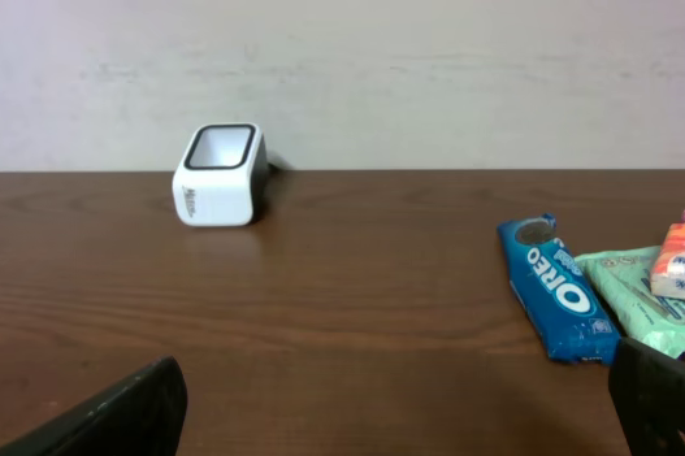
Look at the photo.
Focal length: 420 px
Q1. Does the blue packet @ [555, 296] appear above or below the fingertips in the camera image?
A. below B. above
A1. B.

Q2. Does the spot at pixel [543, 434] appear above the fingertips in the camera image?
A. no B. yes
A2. A.

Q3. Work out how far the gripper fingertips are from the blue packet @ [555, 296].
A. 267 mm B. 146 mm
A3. A.

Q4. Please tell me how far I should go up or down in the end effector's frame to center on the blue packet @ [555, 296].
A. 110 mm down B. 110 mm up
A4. A.

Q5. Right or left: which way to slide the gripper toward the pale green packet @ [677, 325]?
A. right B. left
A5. A.

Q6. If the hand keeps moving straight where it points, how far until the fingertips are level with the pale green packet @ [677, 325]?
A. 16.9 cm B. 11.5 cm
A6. A.

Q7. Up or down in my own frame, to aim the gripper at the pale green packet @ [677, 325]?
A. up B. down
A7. B.

